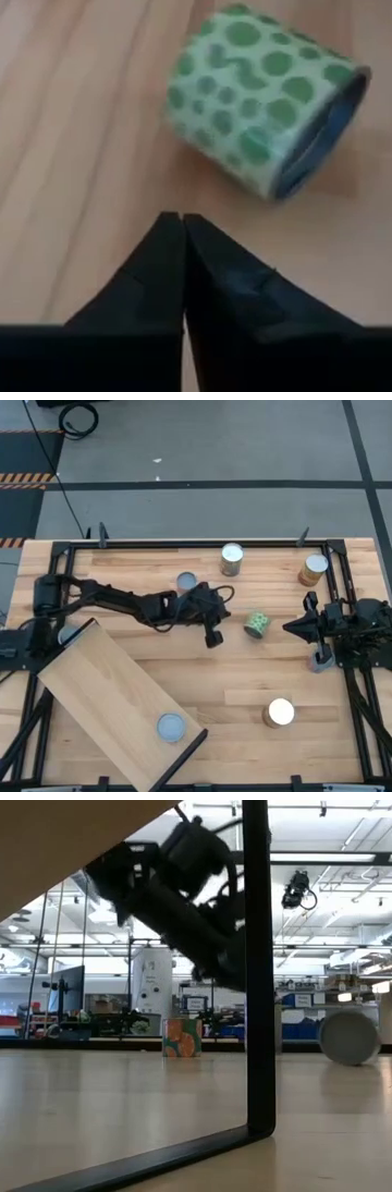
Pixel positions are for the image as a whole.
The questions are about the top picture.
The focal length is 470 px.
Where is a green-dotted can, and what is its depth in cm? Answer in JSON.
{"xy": [268, 97], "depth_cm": 16.3}
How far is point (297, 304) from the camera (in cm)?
6.5
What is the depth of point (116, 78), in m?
0.251
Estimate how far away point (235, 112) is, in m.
0.170
